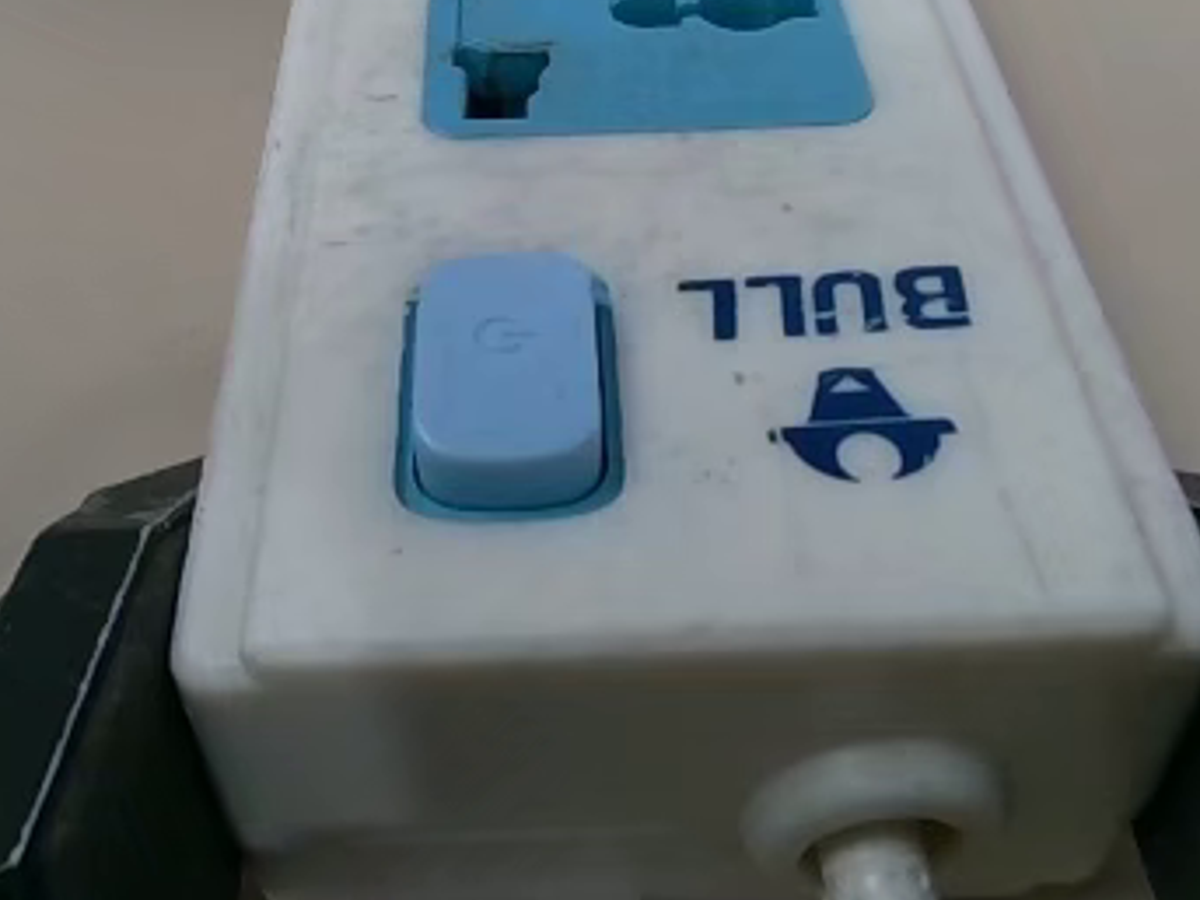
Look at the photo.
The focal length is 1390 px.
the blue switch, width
roughly 1.0 cm
